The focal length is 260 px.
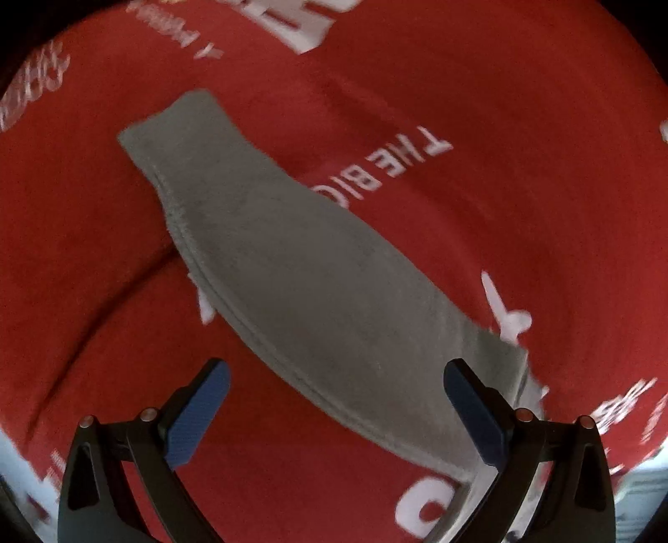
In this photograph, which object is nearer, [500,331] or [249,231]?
[249,231]

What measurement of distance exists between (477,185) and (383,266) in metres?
0.13

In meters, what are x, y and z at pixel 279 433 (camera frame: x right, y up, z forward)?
(-0.031, -0.082, 0.122)

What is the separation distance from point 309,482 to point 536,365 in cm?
33.7

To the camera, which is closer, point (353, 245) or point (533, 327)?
point (353, 245)

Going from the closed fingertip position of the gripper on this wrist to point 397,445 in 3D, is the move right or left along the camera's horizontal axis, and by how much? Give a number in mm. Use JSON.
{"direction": "right", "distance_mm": 42}

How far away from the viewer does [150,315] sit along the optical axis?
0.12 metres

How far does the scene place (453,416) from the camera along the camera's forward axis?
7.07 inches

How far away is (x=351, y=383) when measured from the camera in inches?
5.76

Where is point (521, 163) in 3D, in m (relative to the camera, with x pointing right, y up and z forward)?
(0.163, 0.106, 0.163)

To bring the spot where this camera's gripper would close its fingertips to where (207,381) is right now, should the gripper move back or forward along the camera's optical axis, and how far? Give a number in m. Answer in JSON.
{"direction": "back", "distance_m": 0.045}

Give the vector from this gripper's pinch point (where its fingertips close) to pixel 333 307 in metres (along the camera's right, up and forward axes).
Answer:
(-0.001, 0.020, 0.028)

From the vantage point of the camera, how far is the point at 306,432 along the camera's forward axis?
0.420ft

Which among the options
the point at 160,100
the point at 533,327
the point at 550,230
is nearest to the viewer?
the point at 160,100

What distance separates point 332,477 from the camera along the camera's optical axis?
0.411 feet

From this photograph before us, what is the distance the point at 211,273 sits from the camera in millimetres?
128

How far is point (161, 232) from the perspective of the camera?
0.12 m

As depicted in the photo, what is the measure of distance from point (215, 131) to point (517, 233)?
0.898ft

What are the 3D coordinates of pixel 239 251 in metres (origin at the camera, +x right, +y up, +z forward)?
(-0.055, 0.019, 0.141)

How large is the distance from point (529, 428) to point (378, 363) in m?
0.11

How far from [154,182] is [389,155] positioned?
7.76 inches

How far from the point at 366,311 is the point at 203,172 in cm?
14.0

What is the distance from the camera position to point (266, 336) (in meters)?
0.13

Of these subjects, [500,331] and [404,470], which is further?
[500,331]

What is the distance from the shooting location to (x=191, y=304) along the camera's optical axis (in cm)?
12.5

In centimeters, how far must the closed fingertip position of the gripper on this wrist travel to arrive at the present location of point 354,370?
2.9

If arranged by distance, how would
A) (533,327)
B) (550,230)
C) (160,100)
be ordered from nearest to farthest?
1. (160,100)
2. (550,230)
3. (533,327)
